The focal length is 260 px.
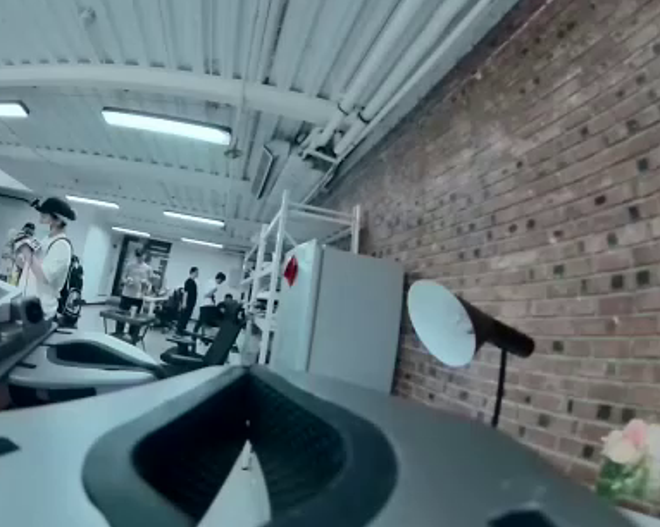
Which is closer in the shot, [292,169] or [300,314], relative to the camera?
[300,314]

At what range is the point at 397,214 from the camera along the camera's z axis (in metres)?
1.723

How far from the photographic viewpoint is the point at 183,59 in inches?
57.06

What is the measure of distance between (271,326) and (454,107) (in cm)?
170.1

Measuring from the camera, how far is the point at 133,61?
1.332 meters

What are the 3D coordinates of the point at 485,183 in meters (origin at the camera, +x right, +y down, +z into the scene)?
(0.707, -0.333, 1.124)

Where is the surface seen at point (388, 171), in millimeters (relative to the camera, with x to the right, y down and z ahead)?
(443, -652, 1868)

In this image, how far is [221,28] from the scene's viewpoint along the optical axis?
1.263m

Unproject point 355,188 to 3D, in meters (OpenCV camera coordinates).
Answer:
(0.246, -0.660, 2.321)

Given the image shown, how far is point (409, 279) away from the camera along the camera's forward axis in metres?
1.535

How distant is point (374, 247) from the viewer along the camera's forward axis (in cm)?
192.1

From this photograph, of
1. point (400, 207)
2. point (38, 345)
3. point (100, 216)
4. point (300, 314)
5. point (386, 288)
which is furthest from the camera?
point (100, 216)

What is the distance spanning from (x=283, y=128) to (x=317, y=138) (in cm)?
57.4

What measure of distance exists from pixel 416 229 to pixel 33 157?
5.285 m

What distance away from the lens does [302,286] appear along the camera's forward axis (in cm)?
132.0

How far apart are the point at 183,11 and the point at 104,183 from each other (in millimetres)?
3683

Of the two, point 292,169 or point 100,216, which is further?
point 100,216

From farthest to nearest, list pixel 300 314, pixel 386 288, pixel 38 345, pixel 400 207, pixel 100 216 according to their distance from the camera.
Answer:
pixel 100 216 → pixel 400 207 → pixel 386 288 → pixel 300 314 → pixel 38 345

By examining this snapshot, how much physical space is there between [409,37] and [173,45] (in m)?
1.648

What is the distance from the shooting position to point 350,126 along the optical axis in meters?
1.970

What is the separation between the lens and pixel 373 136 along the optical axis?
2.095 m

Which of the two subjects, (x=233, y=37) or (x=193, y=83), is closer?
(x=233, y=37)

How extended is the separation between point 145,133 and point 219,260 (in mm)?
2525
